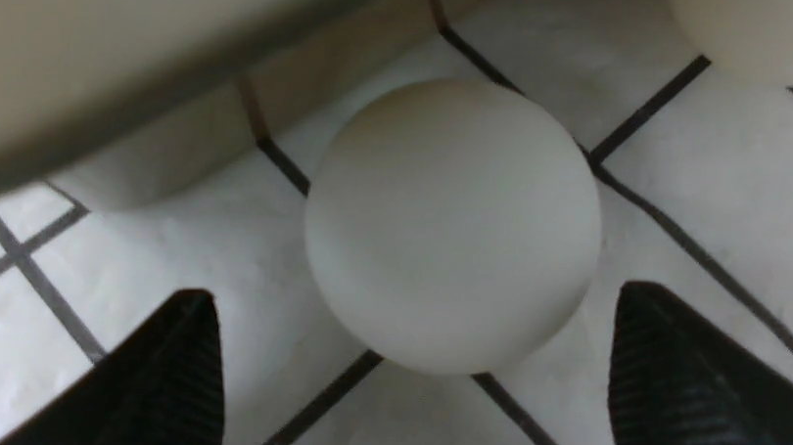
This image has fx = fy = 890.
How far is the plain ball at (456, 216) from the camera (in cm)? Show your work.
Actual span ≈ 3.9 cm
Edges: (396, 362), (509, 91)
Span in the image = √((509 - 396)² + (362 - 91)²) = 294 px
Distance = focal length · actual span / span in the image = 890 · 3.9 / 294 = 11.8 cm
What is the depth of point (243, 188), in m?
0.14
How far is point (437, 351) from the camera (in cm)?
11.1
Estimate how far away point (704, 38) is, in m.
0.15
